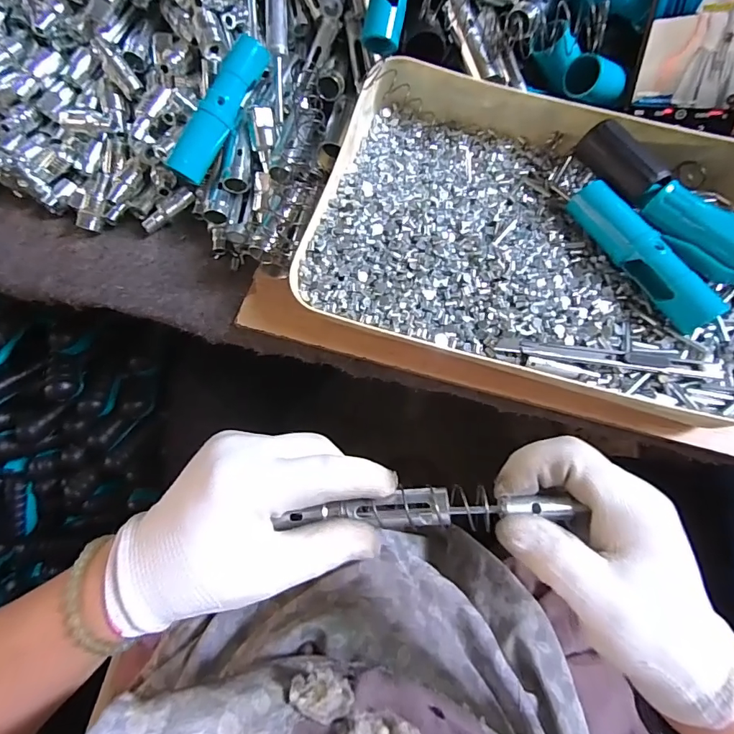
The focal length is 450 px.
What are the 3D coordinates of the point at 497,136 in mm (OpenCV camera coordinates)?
(111, -198, 369)

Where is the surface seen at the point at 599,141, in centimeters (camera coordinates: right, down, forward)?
(16.8, -16.4, 31.3)

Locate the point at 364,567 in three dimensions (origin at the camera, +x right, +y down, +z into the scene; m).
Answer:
(-0.003, 0.178, 0.429)

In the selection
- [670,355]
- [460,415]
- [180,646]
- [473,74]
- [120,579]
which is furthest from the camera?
[460,415]

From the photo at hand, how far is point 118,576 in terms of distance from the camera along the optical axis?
225 millimetres

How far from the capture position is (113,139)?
37.5 centimetres

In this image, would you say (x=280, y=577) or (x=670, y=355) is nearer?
(x=280, y=577)

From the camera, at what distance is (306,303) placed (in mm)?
317

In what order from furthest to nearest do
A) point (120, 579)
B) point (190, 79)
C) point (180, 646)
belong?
1. point (180, 646)
2. point (190, 79)
3. point (120, 579)

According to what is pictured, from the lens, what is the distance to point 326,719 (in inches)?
9.63

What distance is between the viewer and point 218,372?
0.603 metres

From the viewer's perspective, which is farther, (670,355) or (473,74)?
(473,74)

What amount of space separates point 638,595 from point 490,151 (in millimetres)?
322

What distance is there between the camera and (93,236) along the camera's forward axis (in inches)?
15.42

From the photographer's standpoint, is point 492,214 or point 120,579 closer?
point 120,579

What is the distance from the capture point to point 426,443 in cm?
92.9

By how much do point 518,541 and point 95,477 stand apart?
608mm

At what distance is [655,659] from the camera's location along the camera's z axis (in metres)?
0.212

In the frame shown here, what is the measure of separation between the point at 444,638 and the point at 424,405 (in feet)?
1.753

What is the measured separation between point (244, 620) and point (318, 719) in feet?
0.609

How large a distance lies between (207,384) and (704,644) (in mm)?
534

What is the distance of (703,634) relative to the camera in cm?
22.0

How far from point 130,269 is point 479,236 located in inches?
11.63
